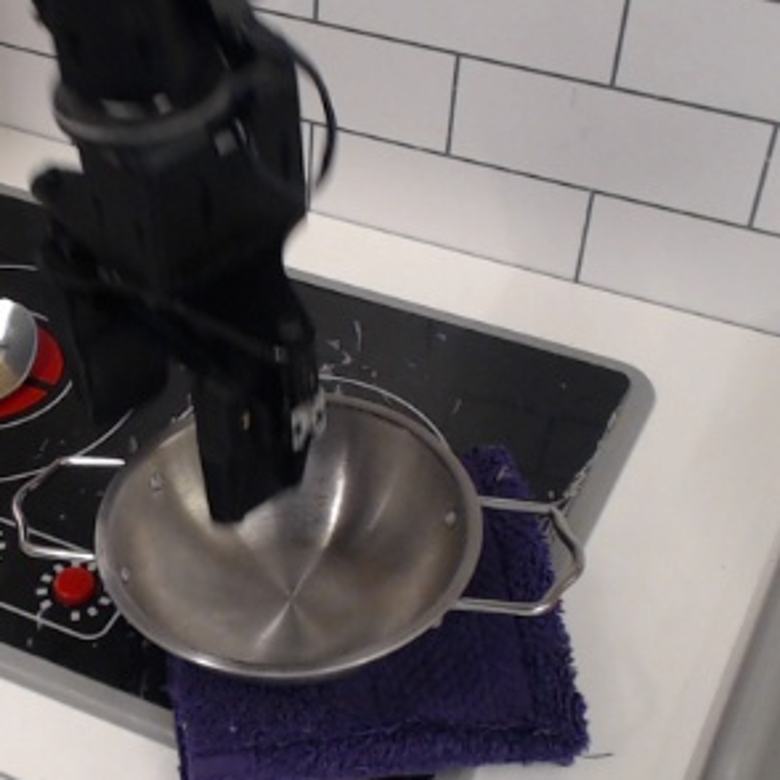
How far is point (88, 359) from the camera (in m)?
0.429
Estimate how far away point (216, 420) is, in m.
0.378
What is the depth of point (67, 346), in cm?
42.8
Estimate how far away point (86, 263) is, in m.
0.417
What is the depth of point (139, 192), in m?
0.358
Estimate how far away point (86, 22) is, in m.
0.338
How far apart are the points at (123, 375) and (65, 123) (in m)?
0.102
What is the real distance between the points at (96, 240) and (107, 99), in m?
0.046
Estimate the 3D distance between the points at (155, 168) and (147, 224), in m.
0.014
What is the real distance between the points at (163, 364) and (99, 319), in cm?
3.1
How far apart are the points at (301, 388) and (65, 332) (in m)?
0.081
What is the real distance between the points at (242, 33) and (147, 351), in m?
0.100
